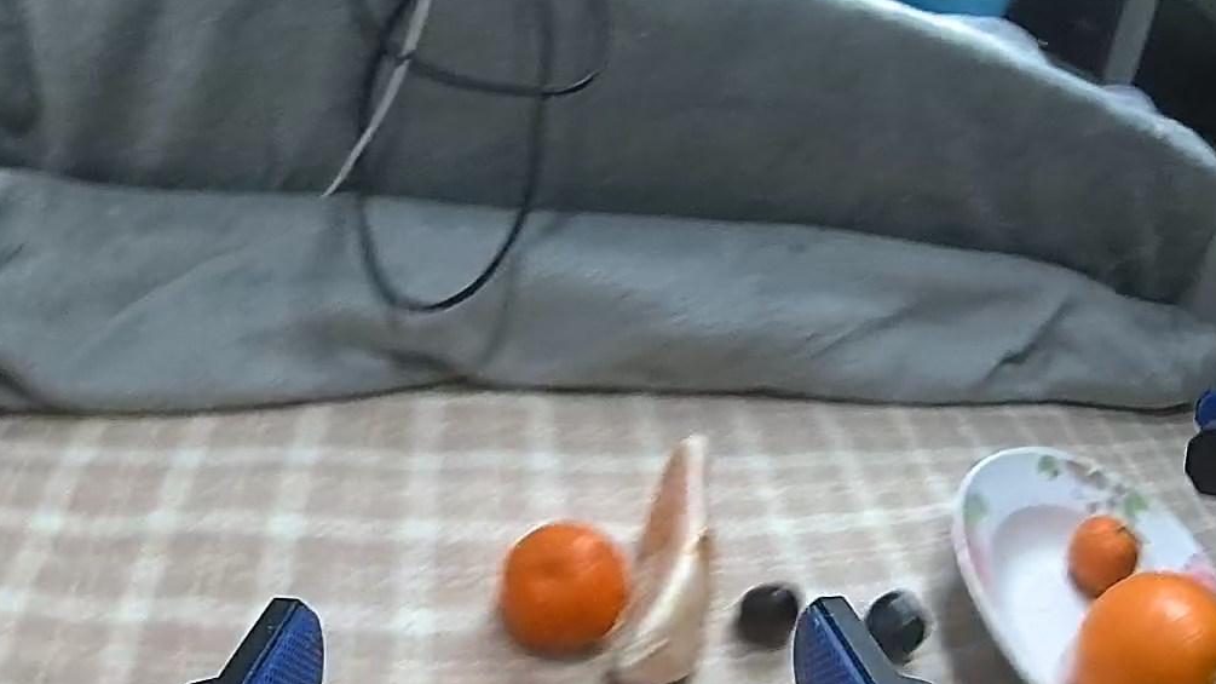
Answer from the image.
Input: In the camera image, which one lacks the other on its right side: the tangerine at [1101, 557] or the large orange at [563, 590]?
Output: the tangerine
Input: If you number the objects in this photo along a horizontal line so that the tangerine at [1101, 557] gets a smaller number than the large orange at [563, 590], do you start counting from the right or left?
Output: right
